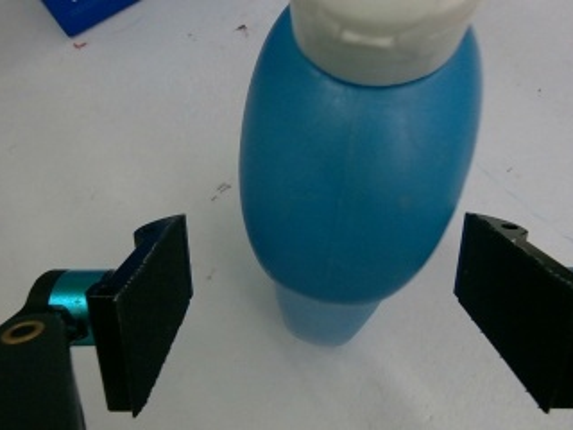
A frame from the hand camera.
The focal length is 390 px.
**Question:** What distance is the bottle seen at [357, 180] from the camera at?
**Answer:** From the viewpoint of this photo, the bottle seen at [357, 180] is 8 centimeters away.

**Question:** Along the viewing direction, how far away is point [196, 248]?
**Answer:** The distance between the lens and point [196, 248] is 25 centimeters.

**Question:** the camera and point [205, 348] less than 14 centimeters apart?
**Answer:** No.

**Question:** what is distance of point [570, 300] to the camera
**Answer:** Measured from the camera, point [570, 300] is 7 centimeters away.

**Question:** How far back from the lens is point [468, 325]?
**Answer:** Point [468, 325] lies at roughly 22 centimeters from the camera.

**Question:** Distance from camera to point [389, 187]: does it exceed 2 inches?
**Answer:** Yes.

